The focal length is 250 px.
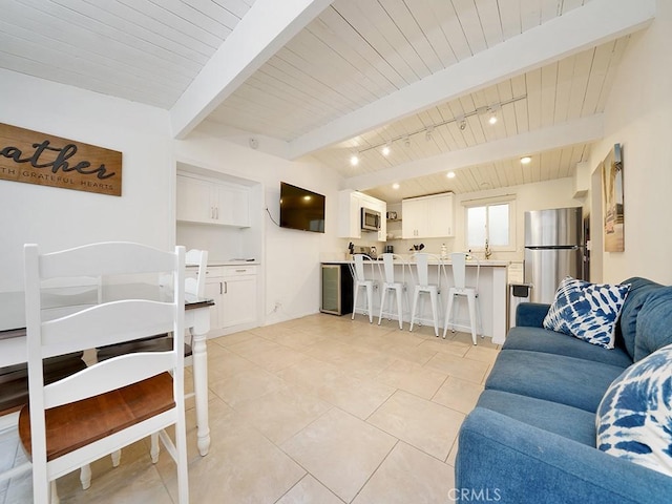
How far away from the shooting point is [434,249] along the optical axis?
223 inches

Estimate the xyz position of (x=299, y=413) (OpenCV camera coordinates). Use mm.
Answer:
(-235, 1044, 1637)

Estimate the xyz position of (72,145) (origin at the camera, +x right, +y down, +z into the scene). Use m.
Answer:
(-2.31, -0.94, 2.22)

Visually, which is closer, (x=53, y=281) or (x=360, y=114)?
(x=53, y=281)

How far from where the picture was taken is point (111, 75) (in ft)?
7.27

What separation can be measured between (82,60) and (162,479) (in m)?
3.01

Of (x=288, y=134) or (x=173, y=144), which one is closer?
(x=173, y=144)

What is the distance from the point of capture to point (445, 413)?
1613 mm

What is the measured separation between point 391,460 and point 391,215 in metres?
5.42

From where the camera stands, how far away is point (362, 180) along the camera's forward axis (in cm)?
490

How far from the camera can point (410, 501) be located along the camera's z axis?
41.0 inches

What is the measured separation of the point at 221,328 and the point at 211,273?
711 mm

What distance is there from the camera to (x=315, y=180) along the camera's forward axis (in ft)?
14.8

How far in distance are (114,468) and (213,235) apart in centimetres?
286

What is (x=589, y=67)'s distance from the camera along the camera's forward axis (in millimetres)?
2320

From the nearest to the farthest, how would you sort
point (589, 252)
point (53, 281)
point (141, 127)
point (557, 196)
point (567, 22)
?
point (567, 22) < point (53, 281) < point (141, 127) < point (589, 252) < point (557, 196)

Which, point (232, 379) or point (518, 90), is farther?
point (518, 90)

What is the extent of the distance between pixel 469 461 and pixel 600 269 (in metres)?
3.73

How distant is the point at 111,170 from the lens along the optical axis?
2416 millimetres

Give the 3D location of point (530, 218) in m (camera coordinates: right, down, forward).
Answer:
(3.25, -0.55, 4.21)

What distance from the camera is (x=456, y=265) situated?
9.86 ft

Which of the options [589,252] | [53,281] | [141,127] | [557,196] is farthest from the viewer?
[557,196]

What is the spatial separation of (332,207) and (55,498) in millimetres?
4418
